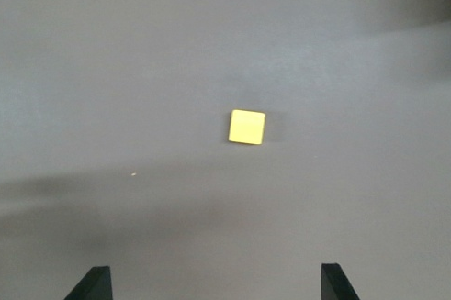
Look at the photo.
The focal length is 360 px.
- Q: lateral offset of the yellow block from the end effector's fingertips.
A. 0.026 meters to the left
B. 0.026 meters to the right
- B. 0.026 meters to the right
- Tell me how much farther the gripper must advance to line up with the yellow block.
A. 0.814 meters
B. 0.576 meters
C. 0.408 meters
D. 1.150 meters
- C. 0.408 meters
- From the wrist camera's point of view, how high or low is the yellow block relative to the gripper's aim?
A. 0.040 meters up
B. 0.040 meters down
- A. 0.040 meters up
